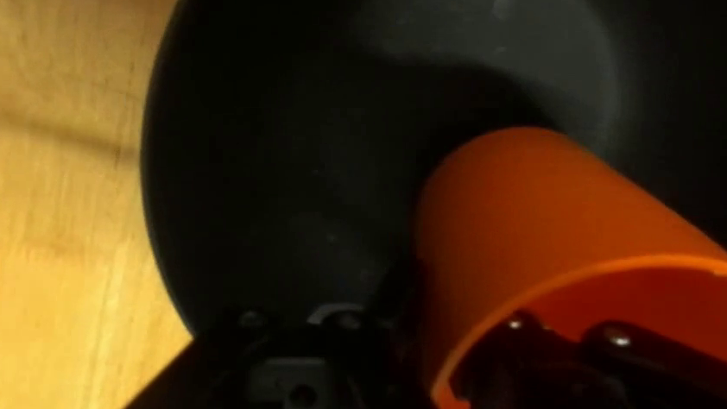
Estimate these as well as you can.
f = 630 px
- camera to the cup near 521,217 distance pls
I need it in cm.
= 15
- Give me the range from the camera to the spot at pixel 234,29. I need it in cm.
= 14
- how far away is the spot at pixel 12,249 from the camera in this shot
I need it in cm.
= 21
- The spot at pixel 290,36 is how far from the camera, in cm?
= 17
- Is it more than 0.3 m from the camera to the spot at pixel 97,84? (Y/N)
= N
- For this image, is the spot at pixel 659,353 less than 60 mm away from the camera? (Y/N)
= N
